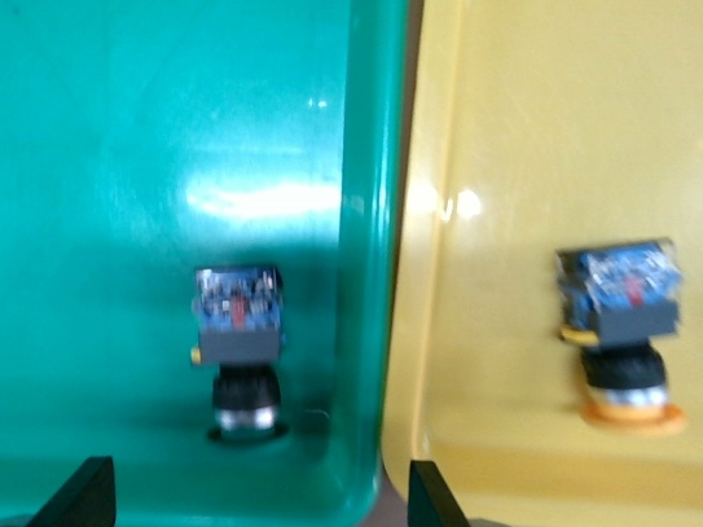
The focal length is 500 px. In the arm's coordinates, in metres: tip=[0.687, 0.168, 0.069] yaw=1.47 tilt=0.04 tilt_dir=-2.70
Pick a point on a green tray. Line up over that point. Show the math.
Green tray: pixel (96, 139)
Where the gripper would land: (275, 425)
Offset right in the image: about -0.080 m
Offset up in the image: about 0.123 m
Image right, in the arm's axes = (cos(yaw), sin(yaw)) = (cos(1.47), sin(1.47)) = (0.101, 0.995)
Image up, in the arm's axes = (-sin(yaw), cos(yaw)) = (-0.995, 0.101)
Move = offset right * image right + offset up * image up = -0.080 * (0.101, 0.995) + 0.123 * (-0.995, 0.101) = (-0.130, -0.067) m
Goal = tip + move = (0.687, 0.168) + (-0.130, -0.067) = (0.557, 0.101) m
Length of the move = sqrt((-0.130)^2 + (-0.067)^2) = 0.146 m
Lined up before moving (within 0.02 m)? 0.146 >= 0.02, so no
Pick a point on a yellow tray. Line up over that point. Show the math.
Yellow tray: pixel (562, 130)
Where the gripper would land: (275, 425)
Offset right in the image: about 0.126 m
Offset up in the image: about 0.124 m
Image right, in the arm's axes = (cos(yaw), sin(yaw)) = (cos(1.47), sin(1.47)) = (0.101, 0.995)
Image up, in the arm's axes = (-sin(yaw), cos(yaw)) = (-0.995, 0.101)
Move = offset right * image right + offset up * image up = 0.126 * (0.101, 0.995) + 0.124 * (-0.995, 0.101) = (-0.111, 0.138) m
Goal = tip + move = (0.687, 0.168) + (-0.111, 0.138) = (0.576, 0.306) m
Length of the move = sqrt((-0.111)^2 + 0.138^2) = 0.177 m
Lined up before moving (within 0.02 m)? 0.177 >= 0.02, so no
